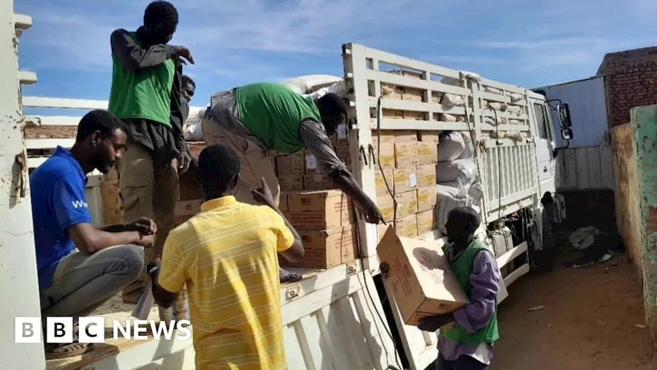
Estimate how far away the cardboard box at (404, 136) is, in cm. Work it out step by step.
Edges: (394, 136), (417, 135)
True span ≈ 19.1 cm
Span in the image = √((417 − 394)² + (136 − 135)²) = 23 px
Focal length ≈ 520 px
Distance = focal length × true span / span in the image = 520 × 19.1 / 23 = 431.8 cm
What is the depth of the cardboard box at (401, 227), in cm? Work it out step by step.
Edges: (378, 229), (417, 225)
True span ≈ 31.9 cm
Span in the image = √((417 − 378)² + (229 − 225)²) = 39 px
Distance = focal length × true span / span in the image = 520 × 31.9 / 39 = 425.3 cm
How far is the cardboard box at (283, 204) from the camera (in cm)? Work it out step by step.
Edges: (283, 192), (284, 212)
True span ≈ 14.1 cm
Span in the image = √((284 − 283)² + (212 − 192)²) = 20 px
Distance = focal length × true span / span in the image = 520 × 14.1 / 20 = 366.6 cm
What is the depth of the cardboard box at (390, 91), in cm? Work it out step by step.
Edges: (381, 89), (403, 91)
True span ≈ 18.2 cm
Span in the image = √((403 − 381)² + (91 − 89)²) = 22 px
Distance = focal length × true span / span in the image = 520 × 18.2 / 22 = 430.2 cm
